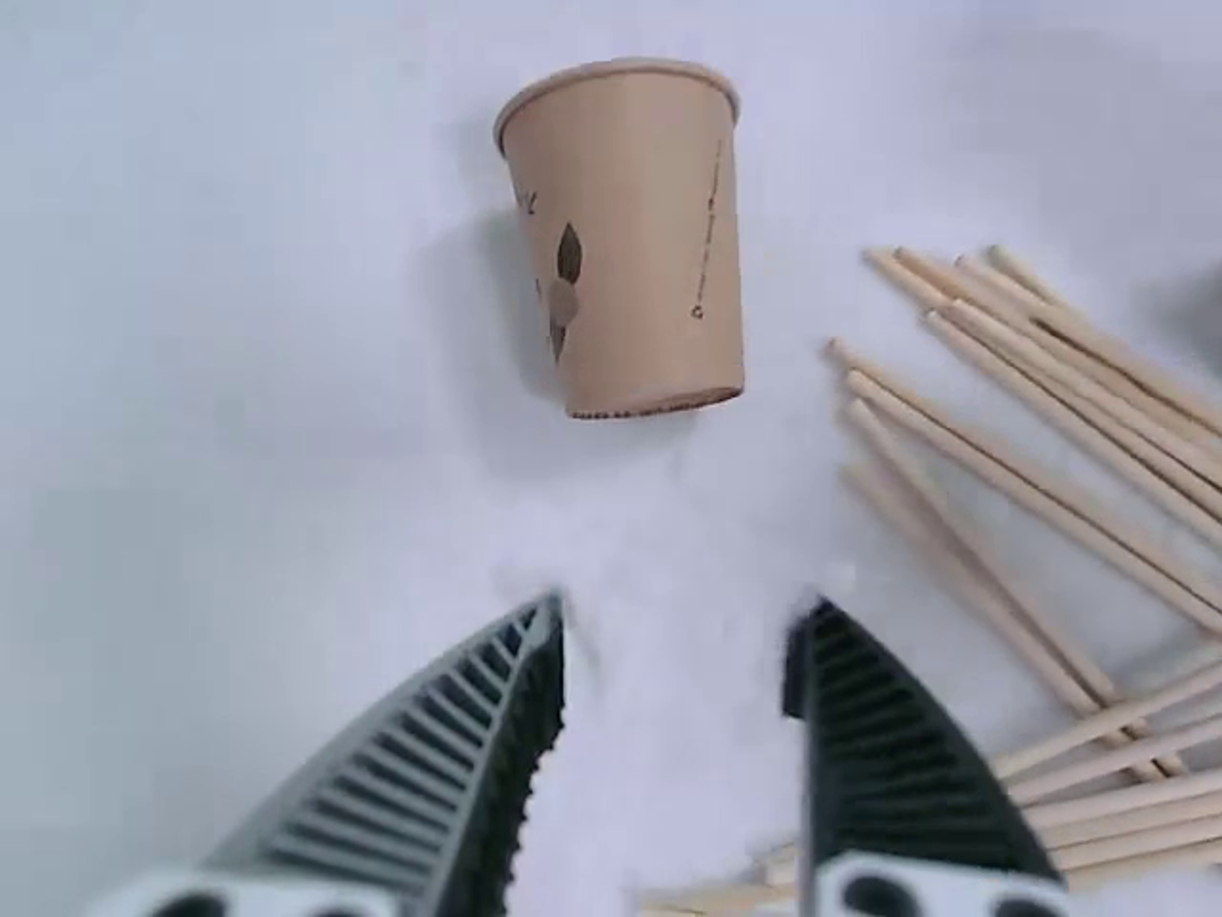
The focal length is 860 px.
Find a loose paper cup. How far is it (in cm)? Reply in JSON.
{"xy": [629, 230], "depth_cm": 21.6}
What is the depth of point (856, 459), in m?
0.259
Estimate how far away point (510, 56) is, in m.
0.299
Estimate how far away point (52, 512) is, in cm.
28.5
